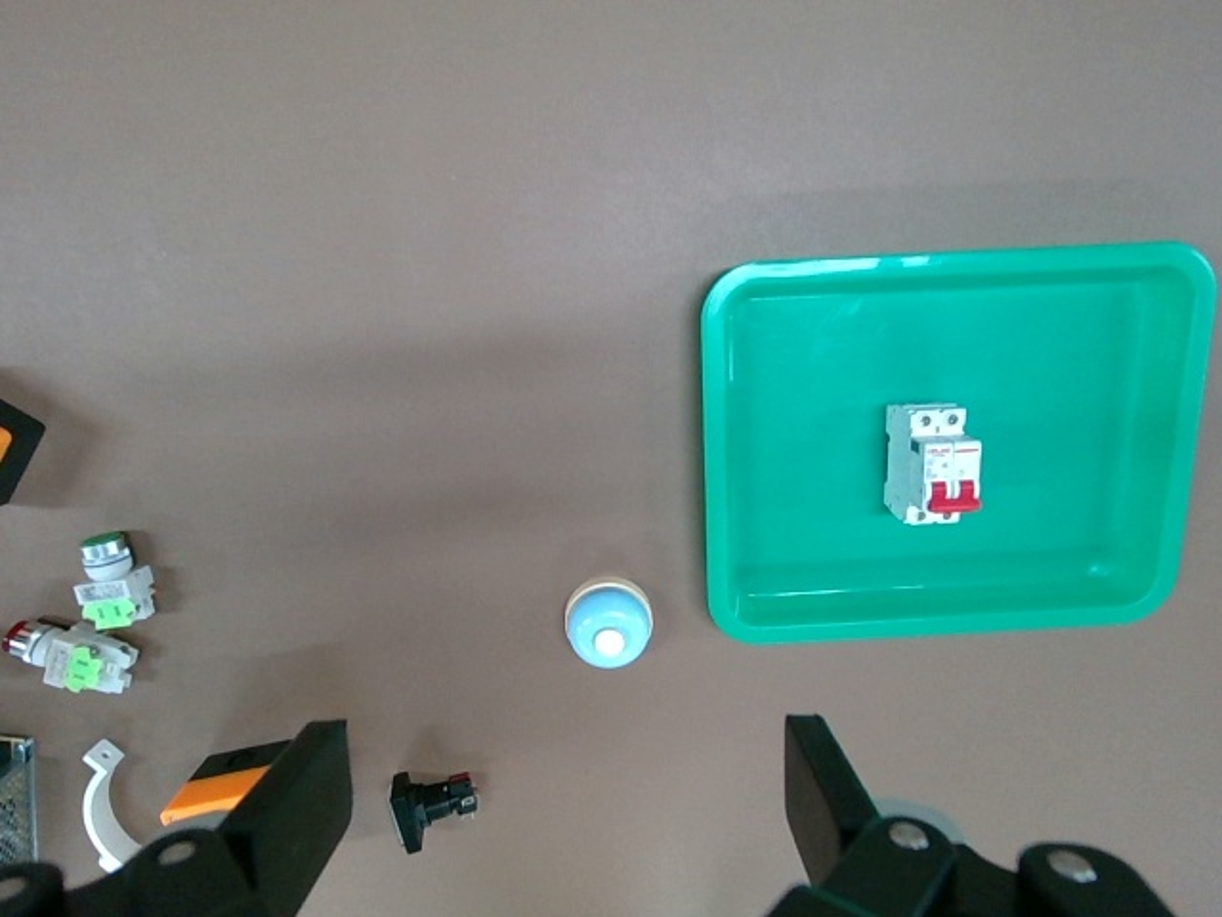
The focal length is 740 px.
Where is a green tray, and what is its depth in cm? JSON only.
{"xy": [1072, 352], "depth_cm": 50.3}
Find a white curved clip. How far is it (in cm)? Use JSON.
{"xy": [104, 831], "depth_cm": 57.0}
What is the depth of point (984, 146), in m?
0.472
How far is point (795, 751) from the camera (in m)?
0.138
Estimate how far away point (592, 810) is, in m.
0.589
